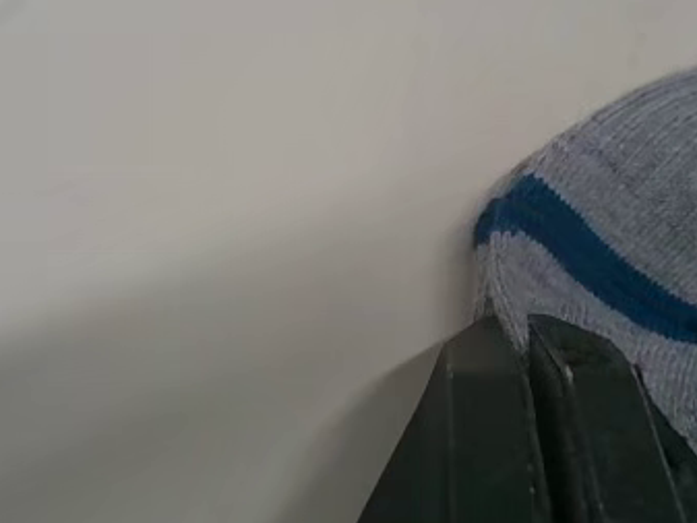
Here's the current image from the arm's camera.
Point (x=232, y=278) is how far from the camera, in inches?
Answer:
approximately 3.9 in
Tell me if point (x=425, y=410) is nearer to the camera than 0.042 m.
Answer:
no
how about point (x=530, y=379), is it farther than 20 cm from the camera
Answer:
no
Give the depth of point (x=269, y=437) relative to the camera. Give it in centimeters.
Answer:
approximately 9.2 cm
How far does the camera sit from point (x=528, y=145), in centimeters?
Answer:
approximately 11.5 cm
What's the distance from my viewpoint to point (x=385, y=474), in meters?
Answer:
approximately 0.075 m
